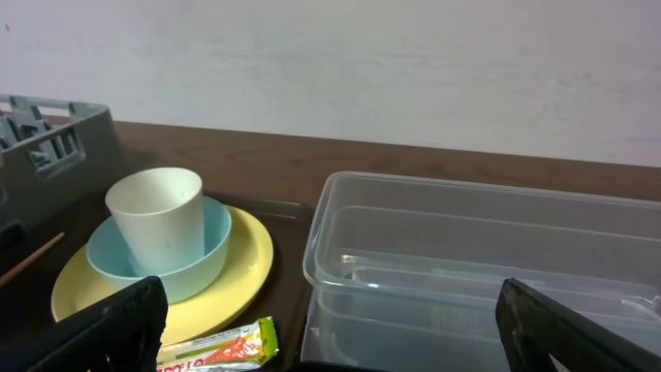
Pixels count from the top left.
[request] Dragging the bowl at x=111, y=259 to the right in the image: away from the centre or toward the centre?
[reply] Toward the centre.
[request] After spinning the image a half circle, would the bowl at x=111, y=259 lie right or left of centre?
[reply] Right.
